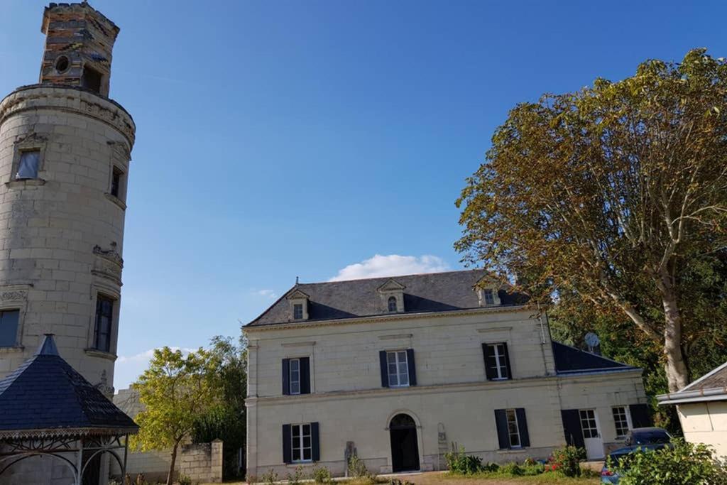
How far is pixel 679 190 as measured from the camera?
14.0m

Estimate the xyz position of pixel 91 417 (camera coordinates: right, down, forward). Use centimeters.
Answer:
(-488, 314, 896)

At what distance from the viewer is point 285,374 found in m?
24.8

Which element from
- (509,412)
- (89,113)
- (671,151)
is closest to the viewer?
(671,151)

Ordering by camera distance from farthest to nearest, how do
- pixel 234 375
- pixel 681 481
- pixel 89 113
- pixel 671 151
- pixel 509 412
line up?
pixel 234 375 → pixel 509 412 → pixel 89 113 → pixel 671 151 → pixel 681 481

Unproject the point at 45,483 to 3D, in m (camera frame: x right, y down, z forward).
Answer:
(-7.76, 5.88, 12.22)

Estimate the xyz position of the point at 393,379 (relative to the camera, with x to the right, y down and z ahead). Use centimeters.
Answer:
(149, 677, 2472)

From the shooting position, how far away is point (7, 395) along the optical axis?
8898 mm

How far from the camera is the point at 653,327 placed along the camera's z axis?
17.1m

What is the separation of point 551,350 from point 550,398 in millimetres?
2269

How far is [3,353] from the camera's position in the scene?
13.2 meters

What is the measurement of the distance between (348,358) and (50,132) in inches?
631

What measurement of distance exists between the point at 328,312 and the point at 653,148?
56.6 feet

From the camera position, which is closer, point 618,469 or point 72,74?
point 618,469

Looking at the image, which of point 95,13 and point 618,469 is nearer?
point 618,469

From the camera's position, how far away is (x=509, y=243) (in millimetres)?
16484

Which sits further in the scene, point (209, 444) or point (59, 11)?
point (209, 444)

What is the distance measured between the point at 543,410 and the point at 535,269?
10000 mm

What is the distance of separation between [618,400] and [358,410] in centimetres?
1219

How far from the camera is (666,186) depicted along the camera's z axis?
1347cm

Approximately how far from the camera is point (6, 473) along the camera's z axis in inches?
473

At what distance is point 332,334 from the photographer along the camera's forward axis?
83.3ft

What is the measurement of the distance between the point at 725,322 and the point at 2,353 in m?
22.6
